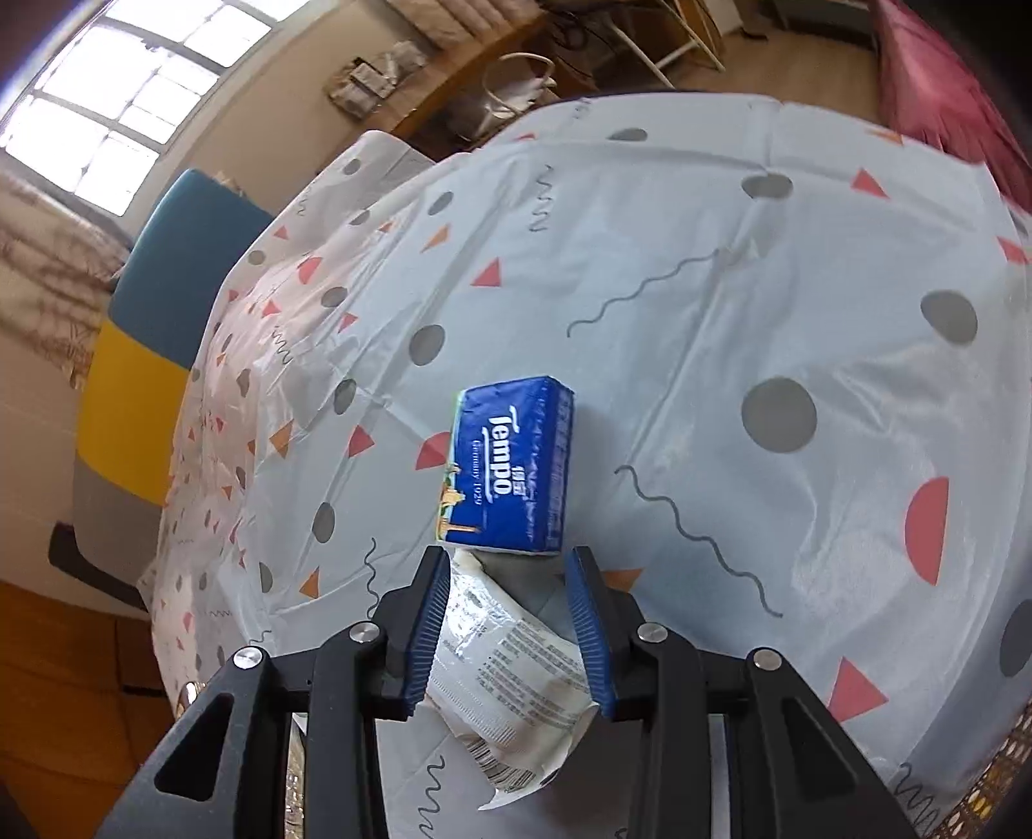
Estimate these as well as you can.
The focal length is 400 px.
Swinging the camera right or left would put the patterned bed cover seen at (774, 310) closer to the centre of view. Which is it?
right

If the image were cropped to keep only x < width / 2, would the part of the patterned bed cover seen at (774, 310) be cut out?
yes

